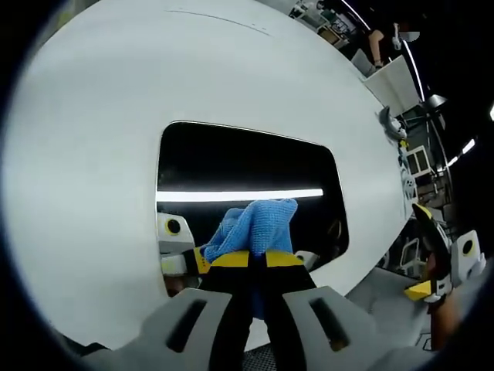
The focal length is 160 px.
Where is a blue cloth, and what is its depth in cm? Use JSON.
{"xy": [256, 228], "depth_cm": 11.6}
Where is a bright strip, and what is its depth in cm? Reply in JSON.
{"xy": [165, 196], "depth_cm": 11.5}
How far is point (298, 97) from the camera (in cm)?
24.8
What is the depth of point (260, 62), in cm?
23.5
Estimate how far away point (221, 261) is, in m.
0.095
